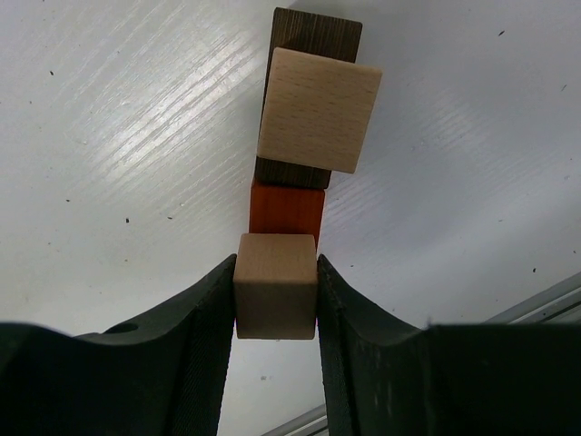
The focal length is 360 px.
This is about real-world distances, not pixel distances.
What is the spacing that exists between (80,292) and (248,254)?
4.74 inches

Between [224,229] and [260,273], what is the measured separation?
0.198 ft

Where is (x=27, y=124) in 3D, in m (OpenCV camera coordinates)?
(-0.116, -0.043, 0.156)

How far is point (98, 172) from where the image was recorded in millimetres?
166

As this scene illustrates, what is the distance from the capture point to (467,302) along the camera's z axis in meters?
0.204

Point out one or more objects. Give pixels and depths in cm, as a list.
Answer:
- orange-red block (288, 212): 14.5 cm
- pale tan cube (277, 302): 12.8 cm
- dark brown bar (317, 34): 11.7 cm

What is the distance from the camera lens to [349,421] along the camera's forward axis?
0.074 m

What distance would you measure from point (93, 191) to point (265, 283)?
0.341 feet

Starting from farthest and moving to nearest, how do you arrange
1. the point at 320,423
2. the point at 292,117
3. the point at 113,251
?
the point at 320,423 → the point at 113,251 → the point at 292,117

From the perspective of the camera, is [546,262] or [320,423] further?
[320,423]

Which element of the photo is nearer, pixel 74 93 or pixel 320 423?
pixel 74 93

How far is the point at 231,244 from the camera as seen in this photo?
0.185 m

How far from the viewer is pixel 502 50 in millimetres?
146

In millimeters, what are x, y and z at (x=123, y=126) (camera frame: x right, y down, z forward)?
(-74, -42, 157)

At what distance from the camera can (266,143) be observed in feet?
0.337

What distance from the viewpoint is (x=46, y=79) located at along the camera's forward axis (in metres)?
0.148

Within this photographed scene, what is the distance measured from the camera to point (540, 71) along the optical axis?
0.492ft

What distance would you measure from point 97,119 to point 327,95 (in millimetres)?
112
